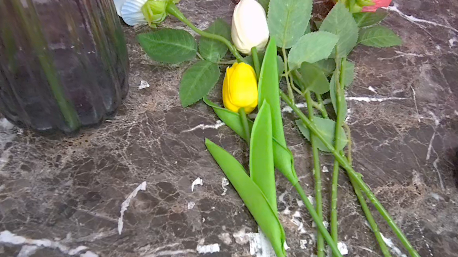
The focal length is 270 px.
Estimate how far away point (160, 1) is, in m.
0.233
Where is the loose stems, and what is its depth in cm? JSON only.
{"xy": [330, 241], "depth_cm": 22.8}
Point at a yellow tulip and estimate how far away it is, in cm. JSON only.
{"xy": [239, 87], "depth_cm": 24.6}
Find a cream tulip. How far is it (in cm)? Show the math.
Location: (249, 25)
Edges: (231, 24), (267, 24)
Apparent size = 267 - 231 = 36 px
True size ~ 3.6 cm
Depth = focal length * true size / apparent size = 270 * 3.6 / 36 = 27.0 cm
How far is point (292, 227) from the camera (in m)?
0.237
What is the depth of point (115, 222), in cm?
20.5
